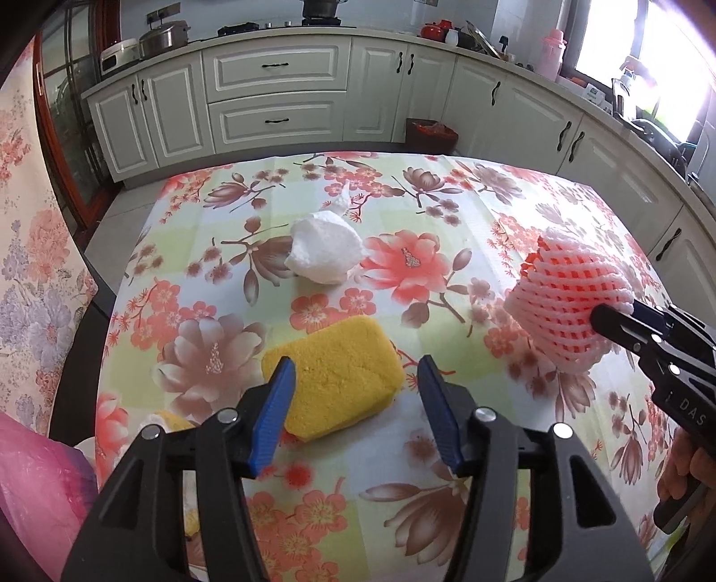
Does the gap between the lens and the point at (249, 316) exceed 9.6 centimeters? yes
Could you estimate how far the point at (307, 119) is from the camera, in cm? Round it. About 125 centimeters from the camera.
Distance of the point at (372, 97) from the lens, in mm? Estimated at 1203 millimeters.
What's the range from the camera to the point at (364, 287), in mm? Estimated at 199 millimeters.
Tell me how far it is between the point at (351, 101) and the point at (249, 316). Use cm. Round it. They're about 146 centimeters apart.
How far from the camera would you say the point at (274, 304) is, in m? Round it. About 0.18 meters.
